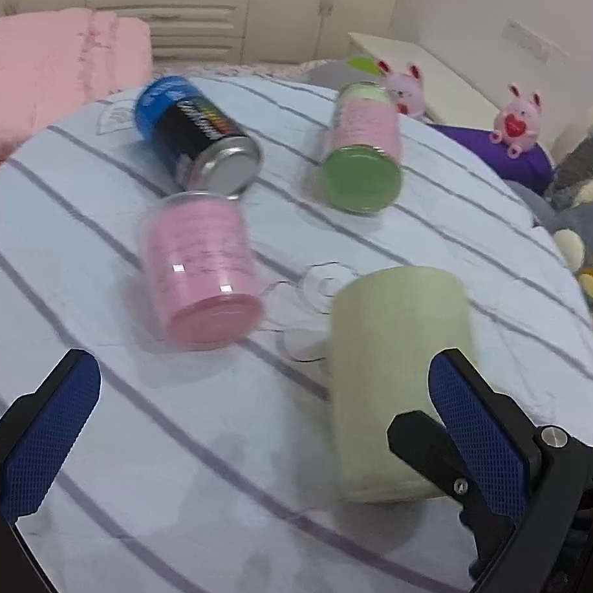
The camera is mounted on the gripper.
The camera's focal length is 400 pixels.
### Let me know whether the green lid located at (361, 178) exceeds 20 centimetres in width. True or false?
false

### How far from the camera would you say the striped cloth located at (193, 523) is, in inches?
5.8 inches

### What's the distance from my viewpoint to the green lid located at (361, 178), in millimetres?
296 millimetres

